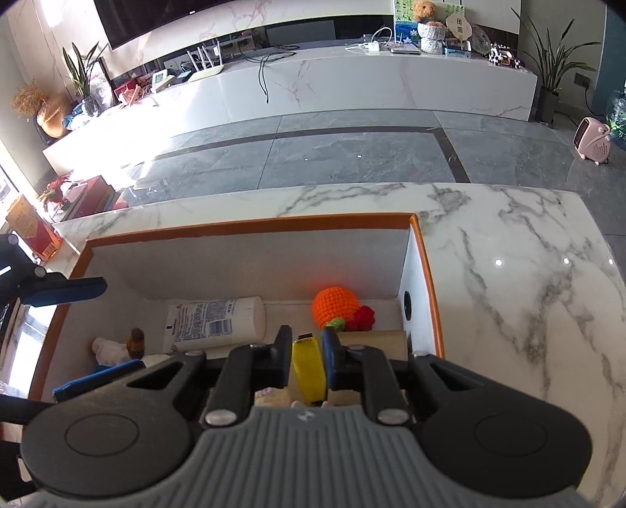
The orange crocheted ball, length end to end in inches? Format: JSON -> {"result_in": 1.6}
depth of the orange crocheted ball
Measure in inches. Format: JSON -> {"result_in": 9.4}
